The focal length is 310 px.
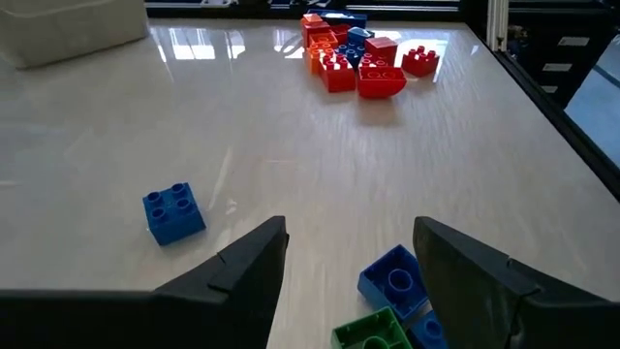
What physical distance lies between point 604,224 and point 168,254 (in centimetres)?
30.3

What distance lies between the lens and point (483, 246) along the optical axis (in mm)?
78

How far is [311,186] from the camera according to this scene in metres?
0.25

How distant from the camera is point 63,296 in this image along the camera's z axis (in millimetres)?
37

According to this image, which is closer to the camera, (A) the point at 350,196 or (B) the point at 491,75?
(A) the point at 350,196

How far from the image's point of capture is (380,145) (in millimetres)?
284

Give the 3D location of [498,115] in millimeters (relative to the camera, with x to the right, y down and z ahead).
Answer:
(189, -63, 317)

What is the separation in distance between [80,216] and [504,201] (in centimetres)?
31.5

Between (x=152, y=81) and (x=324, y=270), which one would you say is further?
(x=152, y=81)

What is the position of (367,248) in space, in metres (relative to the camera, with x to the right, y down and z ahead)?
(0.036, 0.047, 0.208)

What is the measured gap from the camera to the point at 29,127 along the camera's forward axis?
30.5cm

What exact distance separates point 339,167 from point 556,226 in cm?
16.2

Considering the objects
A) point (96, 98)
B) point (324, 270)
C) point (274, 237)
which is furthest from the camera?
point (96, 98)

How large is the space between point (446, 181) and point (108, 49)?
0.47 m

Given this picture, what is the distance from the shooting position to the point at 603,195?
0.24 meters

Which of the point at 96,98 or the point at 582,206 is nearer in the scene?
the point at 582,206

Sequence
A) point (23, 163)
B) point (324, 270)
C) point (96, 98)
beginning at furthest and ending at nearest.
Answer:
point (96, 98) > point (23, 163) > point (324, 270)

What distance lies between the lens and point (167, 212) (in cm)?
20.4

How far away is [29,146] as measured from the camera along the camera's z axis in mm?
283

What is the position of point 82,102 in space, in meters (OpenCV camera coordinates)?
(-0.249, -0.082, 0.337)

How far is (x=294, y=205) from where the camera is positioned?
0.23 m

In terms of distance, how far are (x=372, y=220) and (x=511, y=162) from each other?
142 mm

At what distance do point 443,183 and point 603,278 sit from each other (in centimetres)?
11.1
